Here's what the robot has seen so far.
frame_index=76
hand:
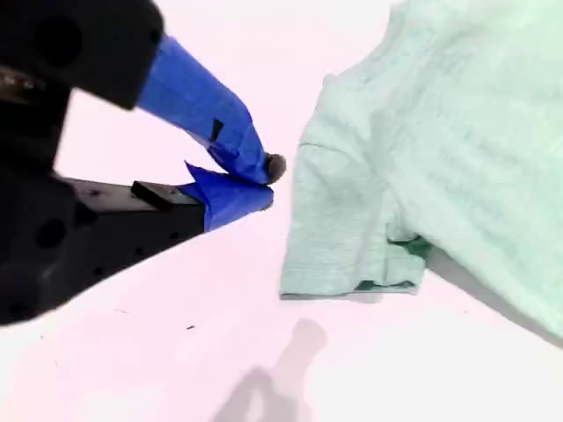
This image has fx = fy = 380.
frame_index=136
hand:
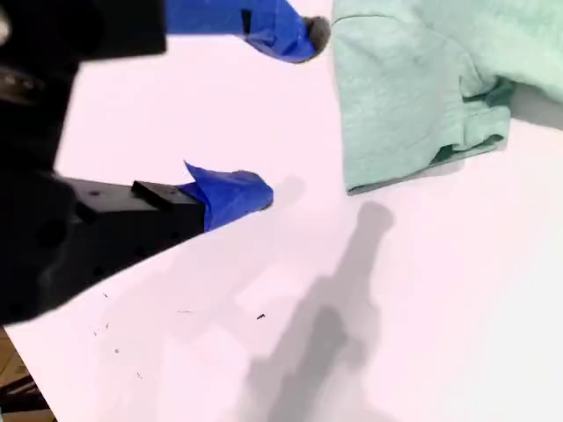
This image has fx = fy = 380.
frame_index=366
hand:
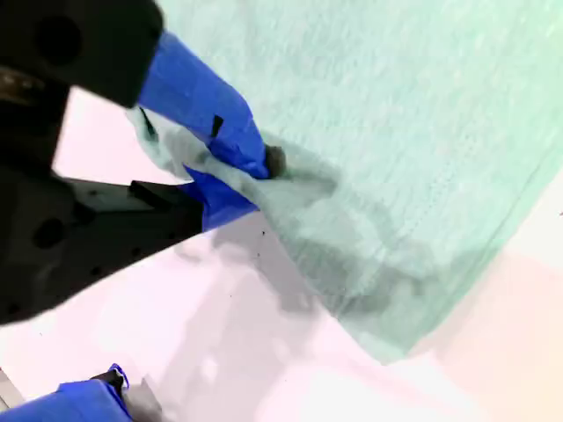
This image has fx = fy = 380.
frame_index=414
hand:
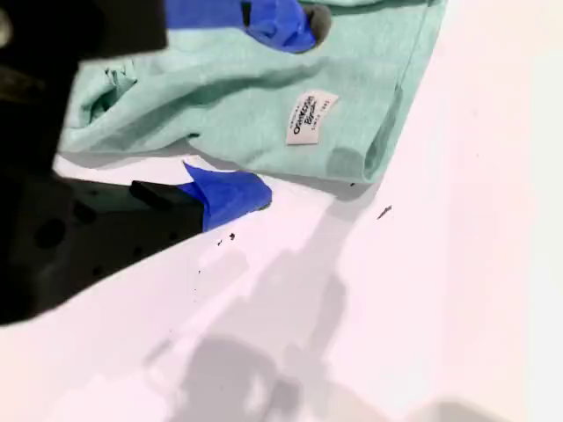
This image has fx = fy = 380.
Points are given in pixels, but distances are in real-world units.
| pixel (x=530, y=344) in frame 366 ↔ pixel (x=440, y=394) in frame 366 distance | 3 centimetres. |
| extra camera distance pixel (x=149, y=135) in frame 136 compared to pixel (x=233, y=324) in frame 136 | 9 centimetres. |
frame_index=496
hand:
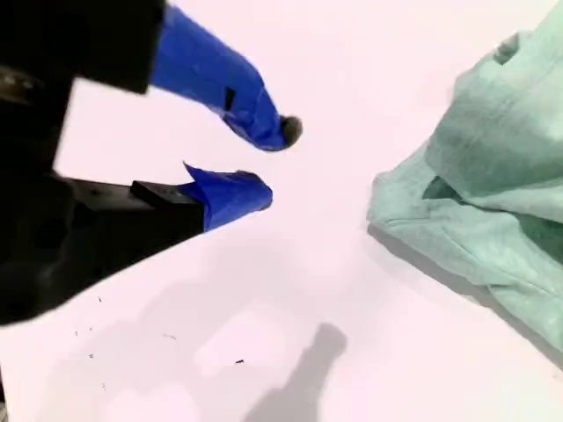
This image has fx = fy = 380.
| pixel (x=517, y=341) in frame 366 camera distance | 10 centimetres. |
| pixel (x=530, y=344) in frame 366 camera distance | 9 centimetres. |
